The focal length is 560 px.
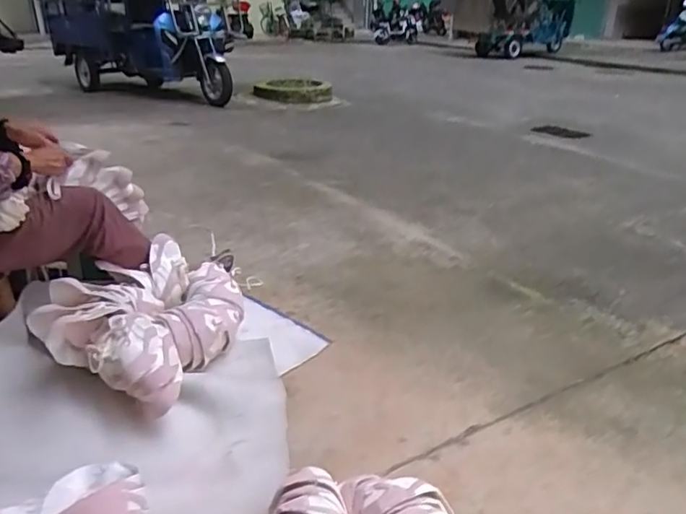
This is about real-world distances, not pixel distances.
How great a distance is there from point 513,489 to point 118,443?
806 millimetres

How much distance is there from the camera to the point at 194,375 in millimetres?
1321

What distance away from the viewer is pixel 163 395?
1.157m

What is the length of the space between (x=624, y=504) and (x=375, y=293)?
2.988ft

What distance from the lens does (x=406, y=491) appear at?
900mm

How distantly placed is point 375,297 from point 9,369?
3.317 ft

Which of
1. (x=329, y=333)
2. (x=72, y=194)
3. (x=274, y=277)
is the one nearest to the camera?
(x=72, y=194)

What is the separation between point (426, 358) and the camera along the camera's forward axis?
149.4 cm

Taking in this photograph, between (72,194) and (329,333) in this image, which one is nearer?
(72,194)

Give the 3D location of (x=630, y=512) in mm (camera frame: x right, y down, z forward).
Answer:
(556, 493, 1087)

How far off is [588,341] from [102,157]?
1476 mm

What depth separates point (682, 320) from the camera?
185.0 cm

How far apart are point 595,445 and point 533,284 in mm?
813

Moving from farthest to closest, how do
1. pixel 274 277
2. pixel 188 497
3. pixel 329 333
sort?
pixel 274 277
pixel 329 333
pixel 188 497

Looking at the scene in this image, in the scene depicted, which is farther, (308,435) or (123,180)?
(123,180)

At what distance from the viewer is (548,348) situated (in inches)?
63.97

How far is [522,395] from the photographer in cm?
138.8

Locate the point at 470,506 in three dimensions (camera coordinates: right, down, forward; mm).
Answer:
(242, 473, 1067)

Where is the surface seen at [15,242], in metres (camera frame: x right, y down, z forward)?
(-0.727, -0.033, 1.249)

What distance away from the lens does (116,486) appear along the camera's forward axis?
2.856 feet

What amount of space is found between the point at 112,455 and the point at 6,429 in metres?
0.327

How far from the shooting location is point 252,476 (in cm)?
106.9

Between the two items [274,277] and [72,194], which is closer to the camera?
[72,194]
